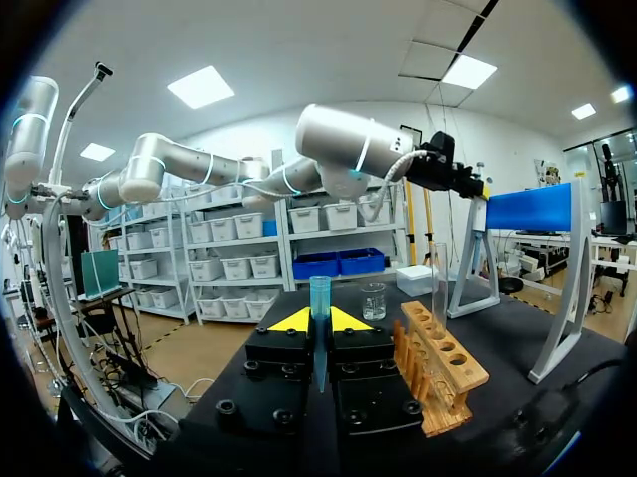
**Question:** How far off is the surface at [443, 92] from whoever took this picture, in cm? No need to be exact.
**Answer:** 194

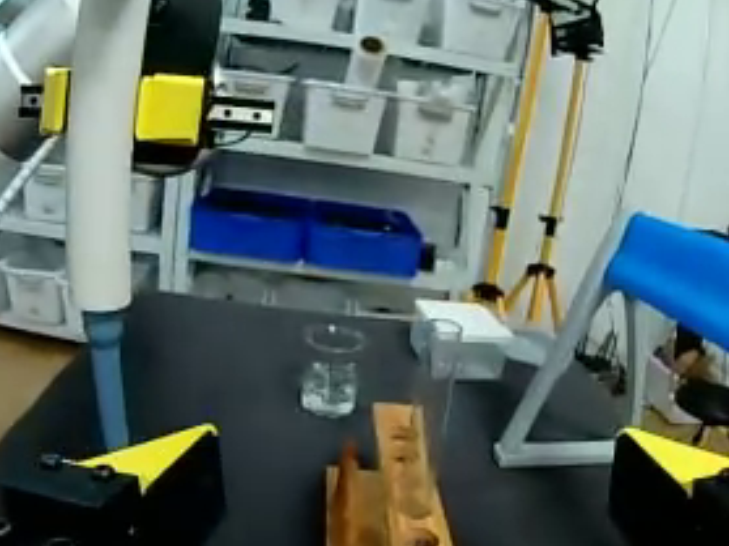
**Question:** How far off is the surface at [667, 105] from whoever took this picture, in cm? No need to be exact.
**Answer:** 249

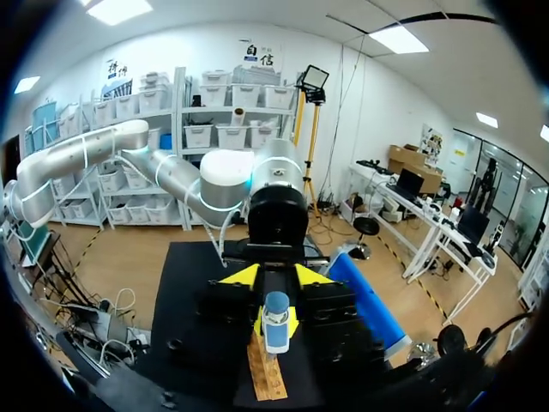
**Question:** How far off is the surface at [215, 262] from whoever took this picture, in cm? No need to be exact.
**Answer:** 68

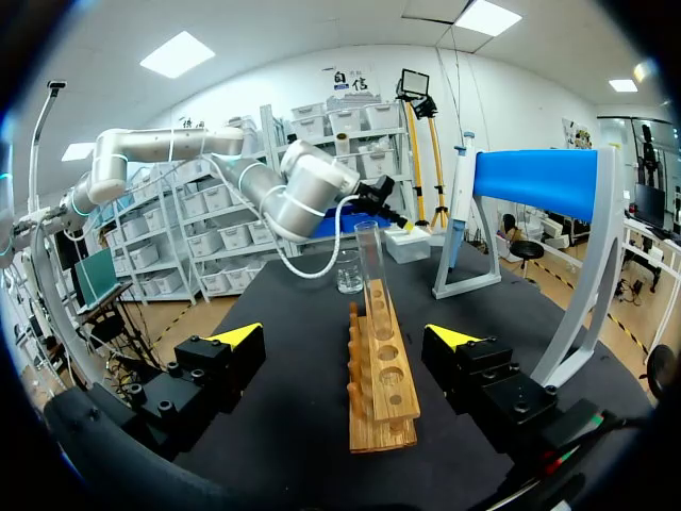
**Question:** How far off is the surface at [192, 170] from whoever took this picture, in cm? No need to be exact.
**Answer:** 176

